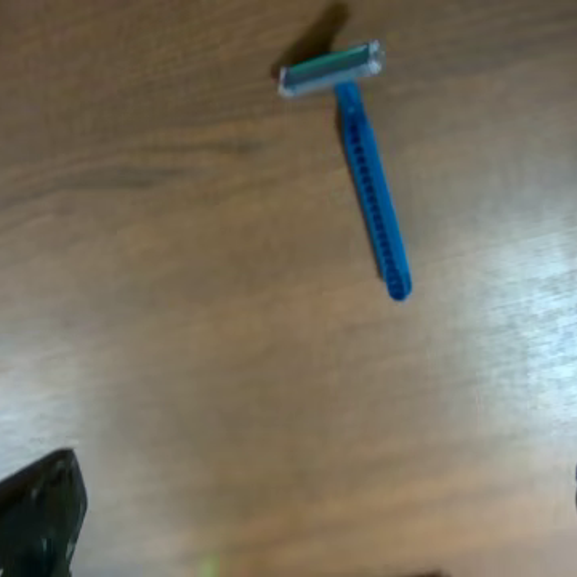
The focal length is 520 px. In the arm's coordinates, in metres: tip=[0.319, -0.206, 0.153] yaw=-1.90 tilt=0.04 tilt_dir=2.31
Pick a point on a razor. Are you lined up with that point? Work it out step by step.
Razor: pixel (330, 71)
Going straight down, the gripper lands at: (326, 206)
Gap right in the image ≈ 0.001 m
Gap up in the image ≈ 0.059 m
Image right, in the arm's axes = (cos(yaw), sin(yaw)) = (cos(-1.90), sin(-1.90)) = (-0.323, -0.946)
Image up, in the arm's axes = (-sin(yaw), cos(yaw)) = (0.946, -0.323)
Move = gap right · image right + gap up · image up = 0.001 · (-0.323, -0.946) + 0.059 · (0.946, -0.323) = (0.055, -0.020) m
Target = tip + move = (0.319, -0.206) + (0.055, -0.020) = (0.374, -0.226) m
Distance to move = √(0.055² + (-0.020)²) = 0.059 m
Lined up (within 0.02 m)? 0.059 ≥ 0.02, so no
